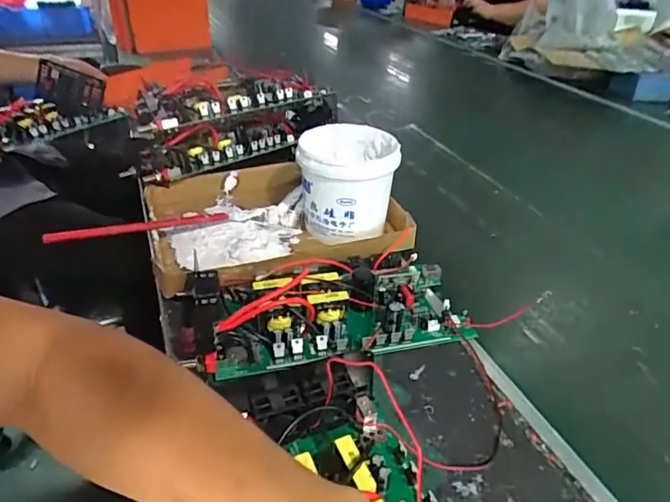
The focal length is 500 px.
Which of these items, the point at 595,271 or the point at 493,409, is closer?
the point at 493,409

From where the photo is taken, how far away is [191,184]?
2.320 feet

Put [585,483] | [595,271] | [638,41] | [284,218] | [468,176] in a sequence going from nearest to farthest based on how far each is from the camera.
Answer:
[585,483], [284,218], [468,176], [595,271], [638,41]

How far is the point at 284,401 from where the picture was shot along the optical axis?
36.9 cm

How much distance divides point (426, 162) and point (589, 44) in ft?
2.786

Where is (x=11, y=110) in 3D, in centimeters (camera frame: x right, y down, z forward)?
(-54.7, -23.7, 83.8)

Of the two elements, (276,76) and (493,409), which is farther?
(276,76)

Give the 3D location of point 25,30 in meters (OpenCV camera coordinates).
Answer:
(-0.941, -0.672, 1.507)

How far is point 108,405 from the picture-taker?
290mm

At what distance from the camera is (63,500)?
3.663 feet

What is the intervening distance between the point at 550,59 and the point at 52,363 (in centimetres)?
137.4

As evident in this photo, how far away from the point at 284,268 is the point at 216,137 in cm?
30.9

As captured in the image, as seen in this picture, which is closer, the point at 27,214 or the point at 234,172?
the point at 234,172

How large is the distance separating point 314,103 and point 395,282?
1.182 feet

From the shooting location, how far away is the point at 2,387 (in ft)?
0.901

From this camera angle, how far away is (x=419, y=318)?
1.672ft

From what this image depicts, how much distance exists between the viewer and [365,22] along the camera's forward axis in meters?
1.789

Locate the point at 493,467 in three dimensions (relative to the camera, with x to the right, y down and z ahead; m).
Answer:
(0.121, 0.166, 0.380)

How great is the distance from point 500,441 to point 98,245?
772 mm

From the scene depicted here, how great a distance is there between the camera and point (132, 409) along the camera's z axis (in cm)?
29.0

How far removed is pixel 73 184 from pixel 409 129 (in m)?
0.724

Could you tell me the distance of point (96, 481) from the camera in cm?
29.1

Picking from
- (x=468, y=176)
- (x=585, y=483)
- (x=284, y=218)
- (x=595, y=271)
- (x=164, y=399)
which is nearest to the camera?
(x=164, y=399)
